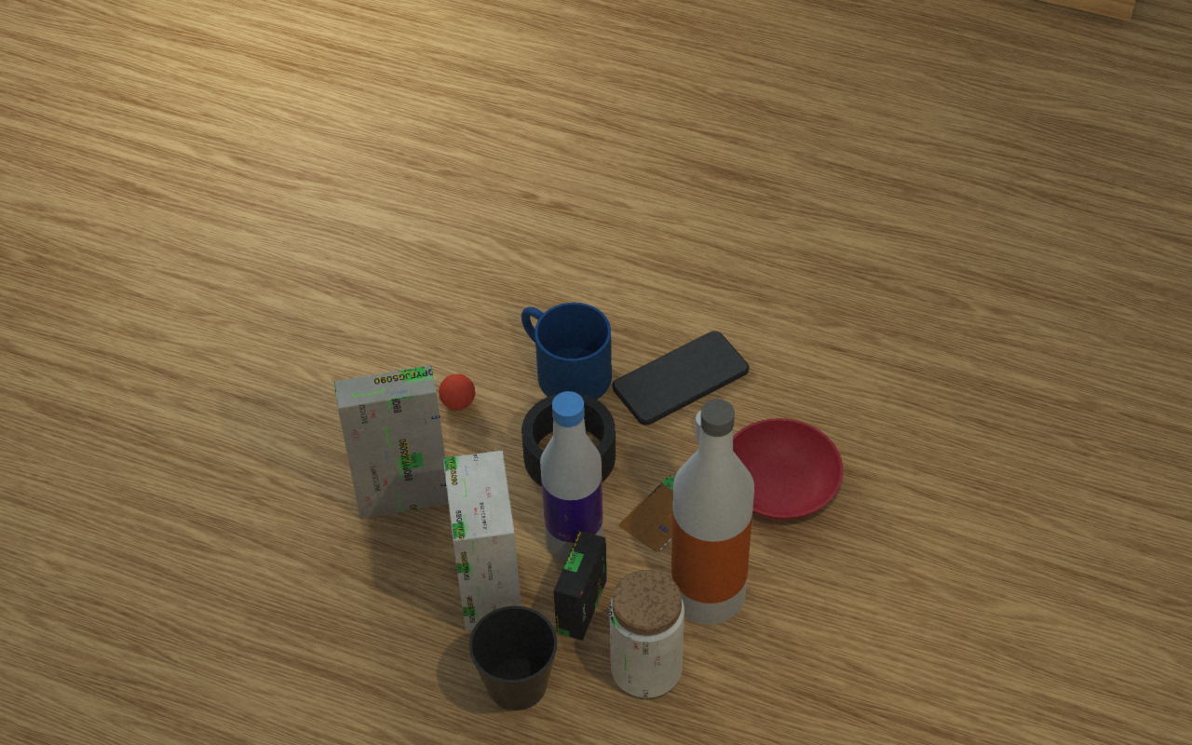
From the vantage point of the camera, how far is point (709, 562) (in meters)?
1.815

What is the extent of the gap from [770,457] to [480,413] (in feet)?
1.047

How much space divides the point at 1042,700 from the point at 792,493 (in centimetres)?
33.5

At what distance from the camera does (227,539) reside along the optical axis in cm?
197.9

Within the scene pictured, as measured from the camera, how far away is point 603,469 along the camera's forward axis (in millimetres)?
2001

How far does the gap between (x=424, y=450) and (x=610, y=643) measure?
27.8 cm

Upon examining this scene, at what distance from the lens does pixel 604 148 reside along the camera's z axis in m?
2.328

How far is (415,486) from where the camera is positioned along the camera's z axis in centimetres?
196.6

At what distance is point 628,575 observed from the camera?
5.862 feet

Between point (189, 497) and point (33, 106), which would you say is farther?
point (33, 106)

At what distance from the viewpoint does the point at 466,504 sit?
1802mm

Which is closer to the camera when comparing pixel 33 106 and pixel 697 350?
pixel 697 350

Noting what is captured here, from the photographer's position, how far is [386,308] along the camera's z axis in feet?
7.128

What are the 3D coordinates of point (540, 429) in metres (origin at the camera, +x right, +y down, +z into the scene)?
(-0.059, 0.061, 2.037)

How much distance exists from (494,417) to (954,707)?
1.908 ft

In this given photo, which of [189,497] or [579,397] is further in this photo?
[189,497]

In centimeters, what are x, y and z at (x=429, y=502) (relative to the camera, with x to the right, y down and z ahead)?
(-17.4, 13.6, 199.2)

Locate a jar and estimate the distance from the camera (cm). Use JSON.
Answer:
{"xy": [646, 633], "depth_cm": 175.9}
